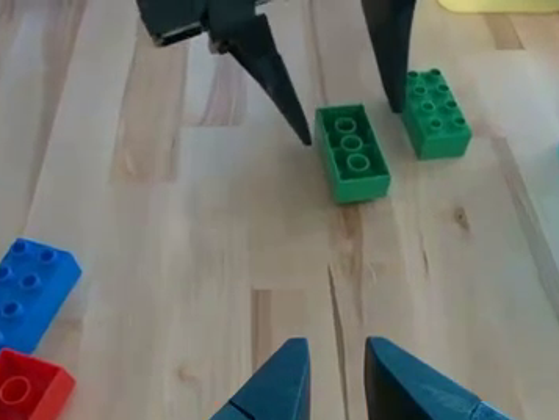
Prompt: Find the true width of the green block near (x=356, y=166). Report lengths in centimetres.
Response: Best guess: 3.5cm.

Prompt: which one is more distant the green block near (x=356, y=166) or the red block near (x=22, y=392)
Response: I think the green block.

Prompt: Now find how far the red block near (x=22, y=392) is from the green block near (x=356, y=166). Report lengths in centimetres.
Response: Just about 21.3cm.

